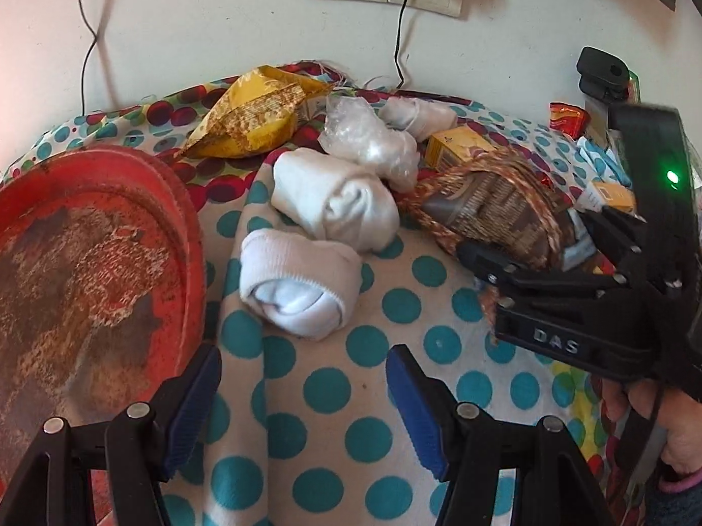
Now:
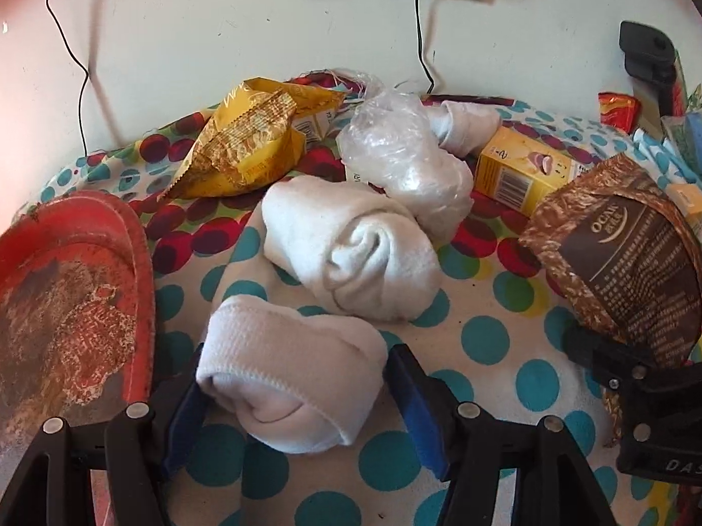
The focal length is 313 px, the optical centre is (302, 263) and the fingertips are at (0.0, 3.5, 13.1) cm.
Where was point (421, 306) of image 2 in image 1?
[385, 242]
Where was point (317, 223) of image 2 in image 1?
[319, 181]
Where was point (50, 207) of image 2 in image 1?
[62, 159]
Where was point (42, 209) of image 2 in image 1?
[54, 160]
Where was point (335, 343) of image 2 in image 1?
[336, 255]
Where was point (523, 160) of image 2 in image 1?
[462, 148]
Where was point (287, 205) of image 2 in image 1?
[295, 167]
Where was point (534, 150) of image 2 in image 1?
[479, 145]
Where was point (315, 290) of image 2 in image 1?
[314, 227]
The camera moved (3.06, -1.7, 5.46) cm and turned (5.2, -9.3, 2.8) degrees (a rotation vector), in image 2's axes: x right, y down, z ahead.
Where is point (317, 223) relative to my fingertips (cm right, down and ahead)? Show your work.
In image 1: (319, 181)
Lens distortion: small
With the camera's turn undone = (319, 181) rotated by (-5.2, 9.3, -2.8) degrees = (367, 207)
Parallax in x = 367 − 317 = 50 px
Pixels from centre = 367 − 302 = 65 px
Depth = (focal length × move right − pixels from centre × move ahead) / parallax = (313 × 3.06 − 65 × 5.46) / 50 = (957.78 − 354.9) / 50 = 602.88 / 50 = 12.1 cm
Right of the camera = (x − centre x) × depth / focal length = (317 − 302) × 12.1 / 313 = 0.6 cm
Down from the camera = (y − centre y) × depth / focal length = (223 − 263) × 12.1 / 313 = -1.5 cm
Offset = (right, down, depth) − fingertips = (0.6, -1.5, 12.1) − (0.0, 3.5, 13.1) = (0.6, -5.0, -1.0) cm
If I closed now, would that point be between the fingertips? no
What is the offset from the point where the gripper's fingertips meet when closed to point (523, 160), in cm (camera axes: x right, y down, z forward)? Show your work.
In image 1: (462, 148)
Lens distortion: too large to triangulate
Depth by eye ≈ 14.7 cm
Right of the camera ≈ 13.4 cm
Down from the camera ≈ -6.2 cm
Offset = (right, down, depth) − fingertips = (13.4, -6.2, 14.7) − (0.0, 3.5, 13.1) = (13.4, -9.7, 1.6) cm
If I closed now, would that point be between the fingertips? no
